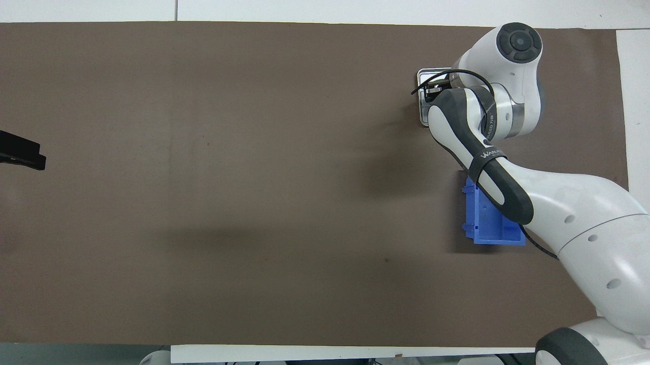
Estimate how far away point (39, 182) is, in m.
0.848
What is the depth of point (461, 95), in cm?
54.9
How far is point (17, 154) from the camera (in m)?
0.425
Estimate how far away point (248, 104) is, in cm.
87.4
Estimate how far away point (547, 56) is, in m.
0.882
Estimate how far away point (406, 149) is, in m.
0.860
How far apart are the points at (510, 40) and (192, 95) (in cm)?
70.3
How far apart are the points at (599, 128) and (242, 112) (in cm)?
89.7
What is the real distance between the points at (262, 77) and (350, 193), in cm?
36.6
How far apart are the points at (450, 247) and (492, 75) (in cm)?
43.6
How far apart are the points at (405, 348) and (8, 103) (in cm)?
115.0
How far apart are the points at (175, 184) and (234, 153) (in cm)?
16.0
